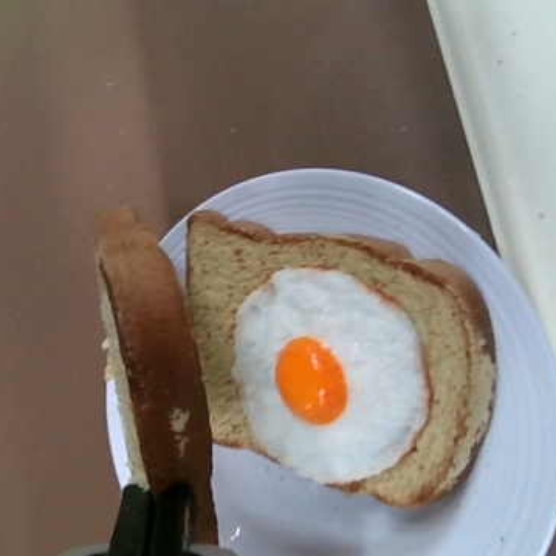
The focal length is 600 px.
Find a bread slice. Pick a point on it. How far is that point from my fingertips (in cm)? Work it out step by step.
Where the fingertips would meet: at (157, 516), depth: about 16.4 cm
Bread slice: at (154, 361), depth: about 13.2 cm
Forward = object depth - fingertip depth = 13.2 - 16.4 = -3.2 cm
Right of the fingertips: about 0.1 cm
Down from the fingertips: about -4.6 cm
Total distance = sqrt(forward^2 + right^2 + down^2) = sqrt((-3.2)^2 + 0.1^2 + (-4.6)^2) = 5.6 cm
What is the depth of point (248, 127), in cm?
32.8
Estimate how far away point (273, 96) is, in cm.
32.0
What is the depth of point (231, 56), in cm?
33.7
